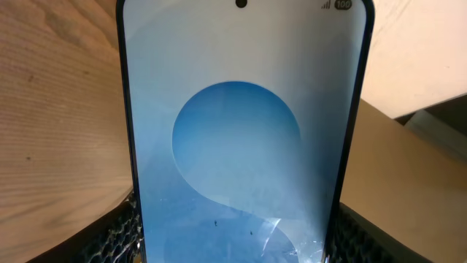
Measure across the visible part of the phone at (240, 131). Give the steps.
Real size ~ 7.4 cm
Opposite edges: (128, 131), (352, 131)
Size in the image = 352 - 128 = 224 px
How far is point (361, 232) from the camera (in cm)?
7.2
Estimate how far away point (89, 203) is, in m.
0.343
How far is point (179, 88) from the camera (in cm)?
7.5
